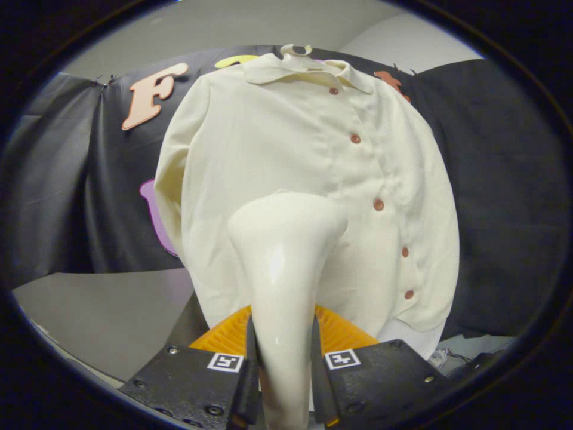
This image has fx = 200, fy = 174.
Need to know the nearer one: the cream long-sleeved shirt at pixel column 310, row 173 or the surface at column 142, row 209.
the cream long-sleeved shirt at pixel column 310, row 173
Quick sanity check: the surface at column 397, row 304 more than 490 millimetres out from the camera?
nope
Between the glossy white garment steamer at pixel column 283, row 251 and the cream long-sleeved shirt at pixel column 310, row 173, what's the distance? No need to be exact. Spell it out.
one hundred sixteen millimetres
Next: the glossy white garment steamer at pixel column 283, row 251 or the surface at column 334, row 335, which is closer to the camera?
the surface at column 334, row 335
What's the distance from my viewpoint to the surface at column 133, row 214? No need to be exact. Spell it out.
four hundred seventy-one millimetres
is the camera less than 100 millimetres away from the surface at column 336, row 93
nope
